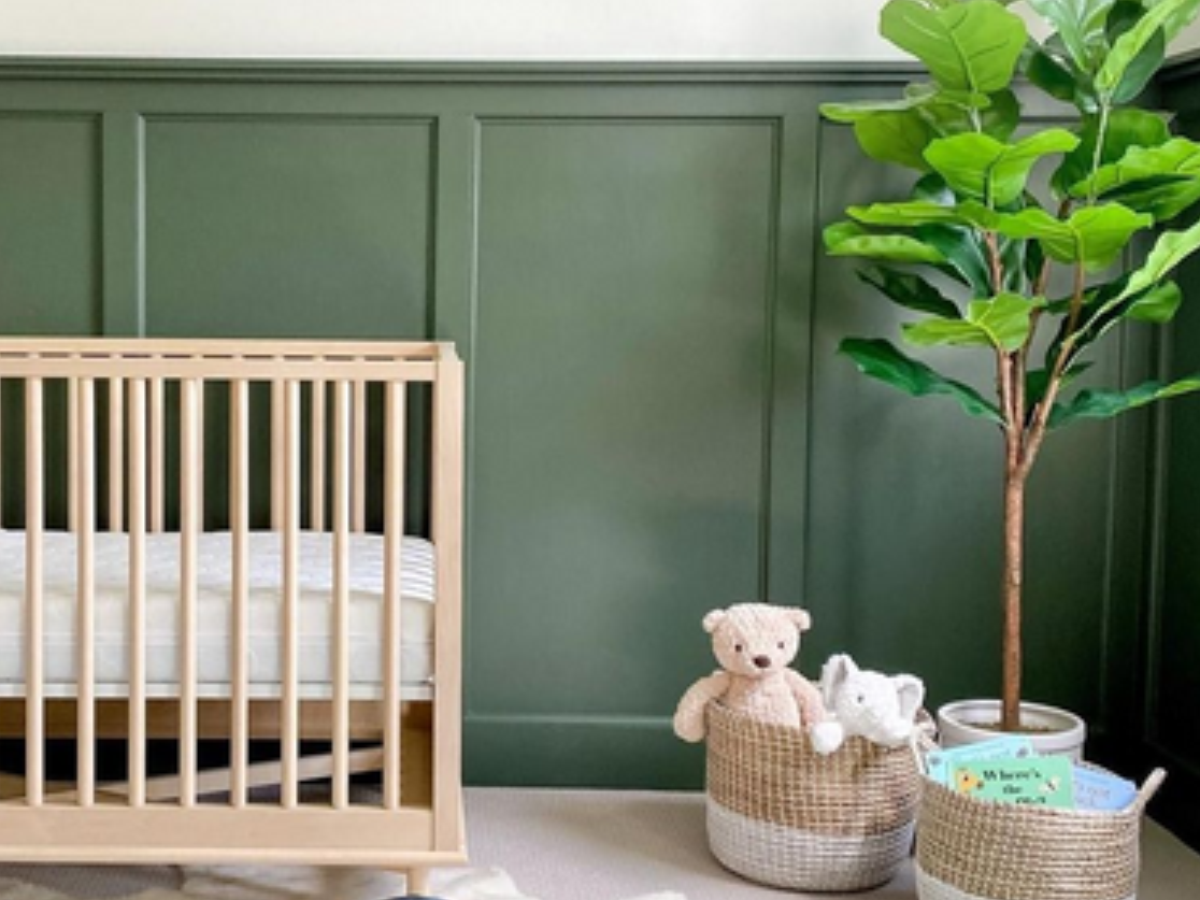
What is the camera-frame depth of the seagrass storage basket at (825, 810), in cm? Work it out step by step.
Edges: (704, 800), (916, 800)
True size parallel to the image plane ≈ 33.8 cm
Apparent size = 916 - 704 = 212 px
Focal length ≈ 1530 px
Distance = focal length × true size / apparent size = 1530 × 33.8 / 212 = 243.9 cm
